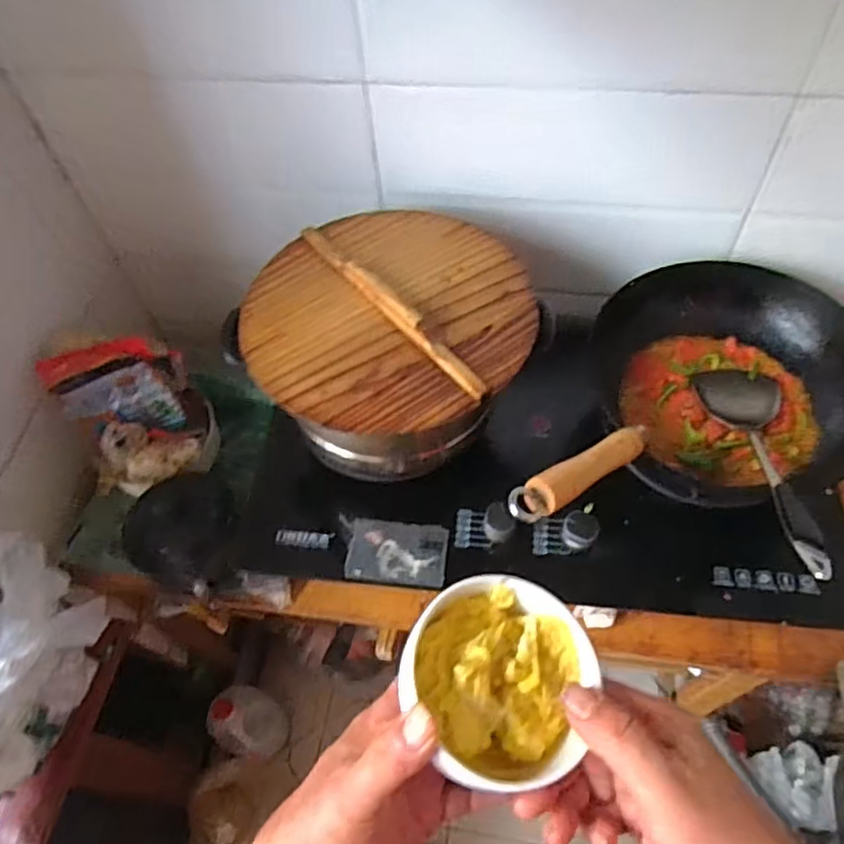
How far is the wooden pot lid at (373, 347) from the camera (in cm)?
67.9
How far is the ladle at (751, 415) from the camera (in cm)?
66.9
